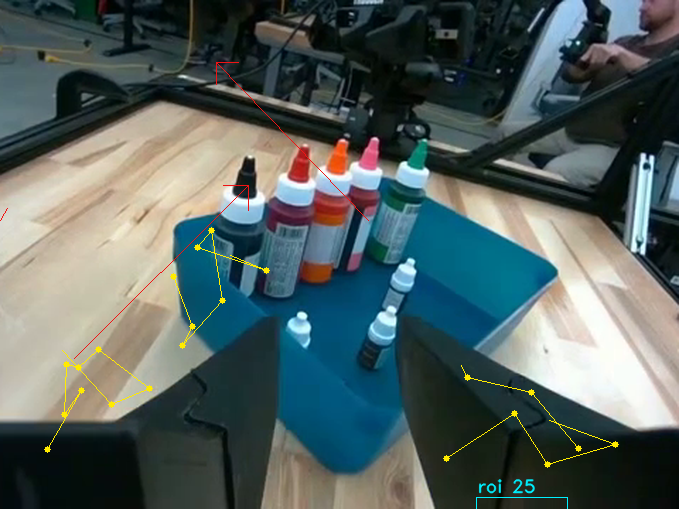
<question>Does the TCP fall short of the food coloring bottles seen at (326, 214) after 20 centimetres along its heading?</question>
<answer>Yes.</answer>
